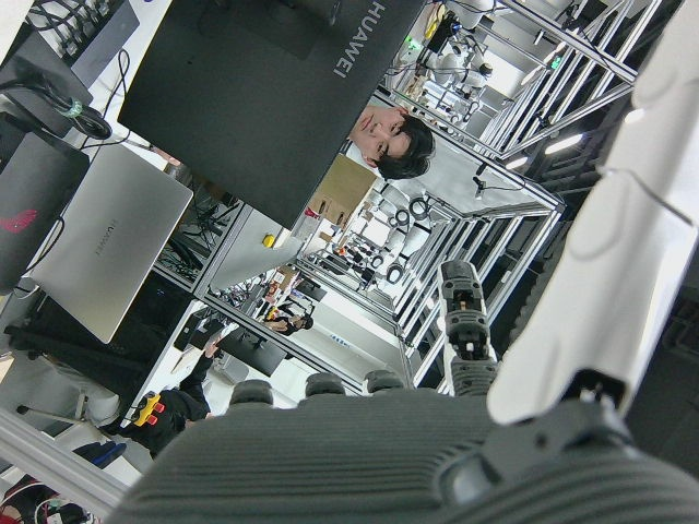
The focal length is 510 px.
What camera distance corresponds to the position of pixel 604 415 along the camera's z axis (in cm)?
7.6

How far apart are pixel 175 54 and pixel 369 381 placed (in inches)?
26.97

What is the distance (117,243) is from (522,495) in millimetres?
936

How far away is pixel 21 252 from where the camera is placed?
2.590 ft

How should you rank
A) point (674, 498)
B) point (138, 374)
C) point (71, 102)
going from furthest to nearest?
point (138, 374), point (71, 102), point (674, 498)

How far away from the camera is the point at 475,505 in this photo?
0.08 metres

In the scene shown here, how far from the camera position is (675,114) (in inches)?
3.16

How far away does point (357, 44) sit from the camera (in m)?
0.66

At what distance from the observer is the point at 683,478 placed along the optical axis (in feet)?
0.24

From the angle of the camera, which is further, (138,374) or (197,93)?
(138,374)

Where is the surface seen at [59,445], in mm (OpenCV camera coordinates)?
(-317, 196, 549)

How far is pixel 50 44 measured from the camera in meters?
0.69

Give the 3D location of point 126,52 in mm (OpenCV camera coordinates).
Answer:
(-373, -353, 838)

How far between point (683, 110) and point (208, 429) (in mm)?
97

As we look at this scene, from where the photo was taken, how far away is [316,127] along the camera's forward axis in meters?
0.68

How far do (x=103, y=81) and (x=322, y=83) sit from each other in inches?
16.14

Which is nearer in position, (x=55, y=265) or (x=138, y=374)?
(x=55, y=265)

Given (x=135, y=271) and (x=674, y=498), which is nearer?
(x=674, y=498)

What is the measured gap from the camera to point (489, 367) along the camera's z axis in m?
0.18

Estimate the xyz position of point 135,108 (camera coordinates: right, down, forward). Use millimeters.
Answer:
(-311, -227, 731)

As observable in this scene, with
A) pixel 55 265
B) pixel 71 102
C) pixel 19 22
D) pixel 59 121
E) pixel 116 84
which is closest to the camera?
pixel 19 22

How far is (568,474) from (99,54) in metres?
0.88
